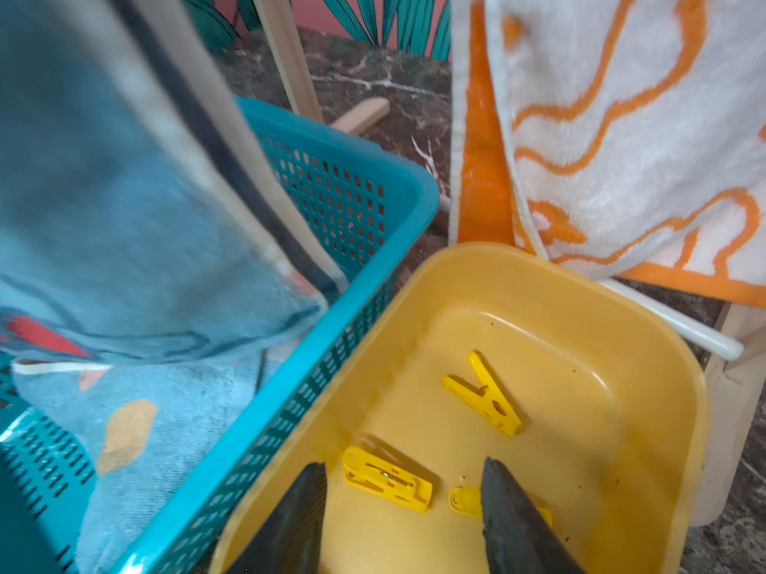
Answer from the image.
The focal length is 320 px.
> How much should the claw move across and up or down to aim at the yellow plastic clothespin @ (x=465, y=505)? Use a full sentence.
Lining the jaws up with the yellow plastic clothespin @ (x=465, y=505) requires a translation of 3.9 cm right and 10.2 cm down.
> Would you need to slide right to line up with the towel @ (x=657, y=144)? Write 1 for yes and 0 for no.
1
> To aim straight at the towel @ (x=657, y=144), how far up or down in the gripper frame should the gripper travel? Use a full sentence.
The TCP, moving up or down in the tool frame to center on the towel @ (x=657, y=144), needs to go 8.0 cm up.
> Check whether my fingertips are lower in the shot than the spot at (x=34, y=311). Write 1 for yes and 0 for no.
1.
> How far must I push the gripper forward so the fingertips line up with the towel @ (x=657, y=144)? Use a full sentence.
To be level with the towel @ (x=657, y=144), the gripper must still advance 8.6 cm.
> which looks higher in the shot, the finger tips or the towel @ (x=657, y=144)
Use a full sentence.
The towel @ (x=657, y=144) is higher in the shot.
